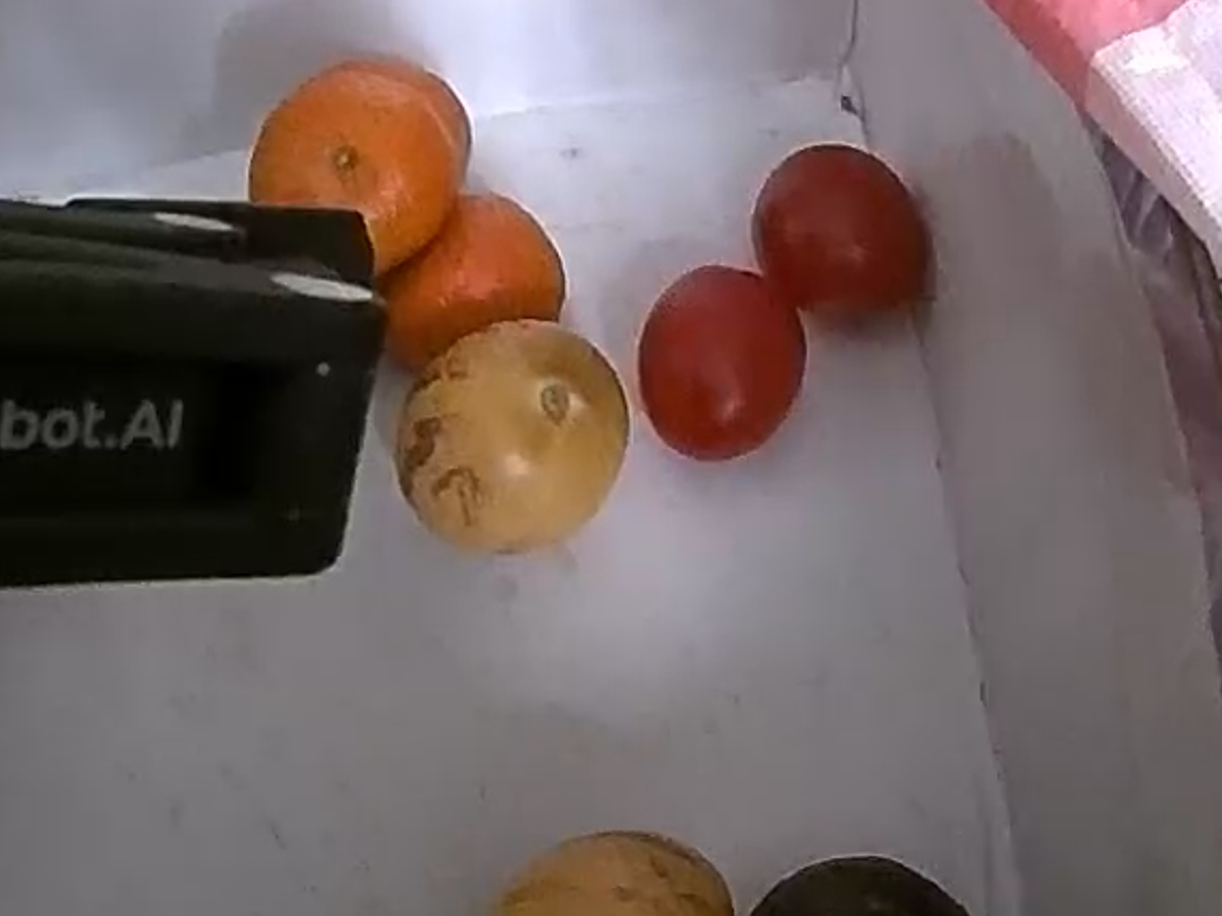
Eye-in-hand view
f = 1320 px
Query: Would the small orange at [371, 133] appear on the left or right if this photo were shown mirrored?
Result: right
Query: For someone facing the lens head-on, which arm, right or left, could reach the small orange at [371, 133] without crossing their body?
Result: right
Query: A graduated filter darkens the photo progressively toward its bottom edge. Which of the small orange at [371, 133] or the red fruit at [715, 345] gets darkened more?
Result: the red fruit
